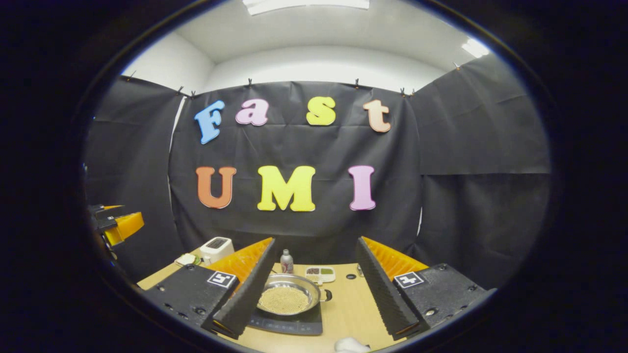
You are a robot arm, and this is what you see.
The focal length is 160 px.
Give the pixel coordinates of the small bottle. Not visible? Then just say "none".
<286, 261>
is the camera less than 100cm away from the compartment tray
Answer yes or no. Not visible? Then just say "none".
yes
